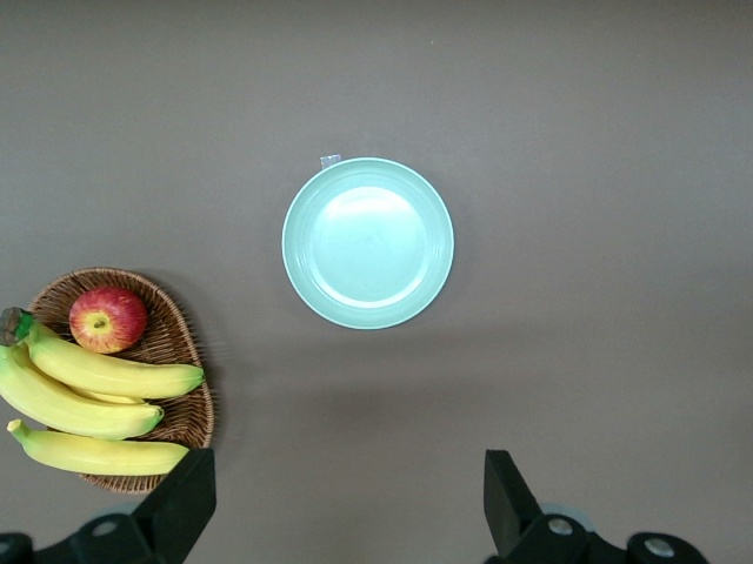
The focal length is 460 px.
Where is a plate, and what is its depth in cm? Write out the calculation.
Pixel: (367, 232)
Edge pixels: (282, 243), (453, 243)
Span in pixels = 453 - 282 = 171 px
True span ≈ 19.8 cm
Distance from the camera = focal length * true span / span in pixels = 460 * 19.8 / 171 = 53.3 cm
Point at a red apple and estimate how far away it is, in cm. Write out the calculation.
Pixel: (108, 314)
Edge pixels: (107, 287), (107, 353)
Span in pixels = 353 - 287 = 66 px
True span ≈ 7.3 cm
Distance from the camera = focal length * true span / span in pixels = 460 * 7.3 / 66 = 50.9 cm
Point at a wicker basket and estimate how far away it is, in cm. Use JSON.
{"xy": [166, 343], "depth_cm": 55.3}
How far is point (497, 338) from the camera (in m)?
0.56
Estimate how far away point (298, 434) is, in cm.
57.4
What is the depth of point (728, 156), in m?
0.53
